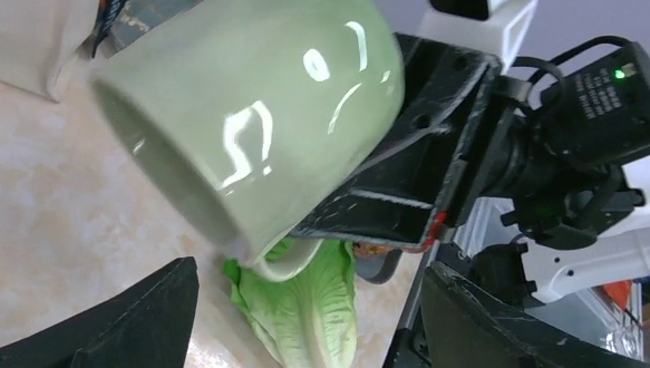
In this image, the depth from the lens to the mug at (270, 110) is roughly 0.141 m.
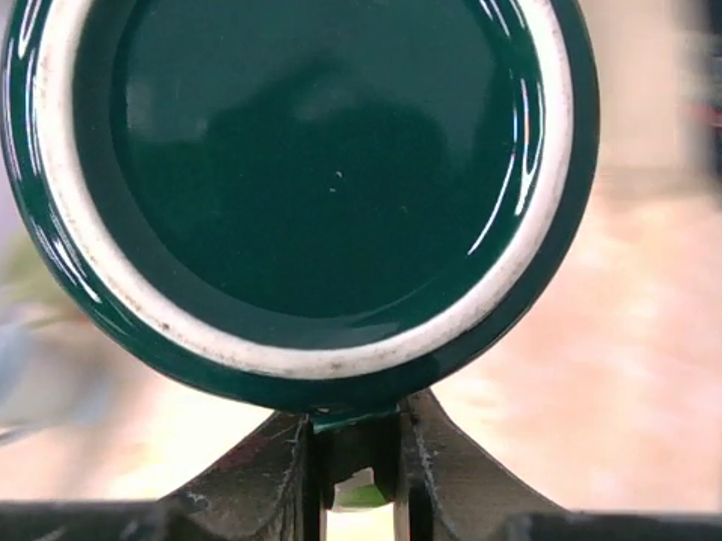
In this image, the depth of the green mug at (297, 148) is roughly 0.094 m.
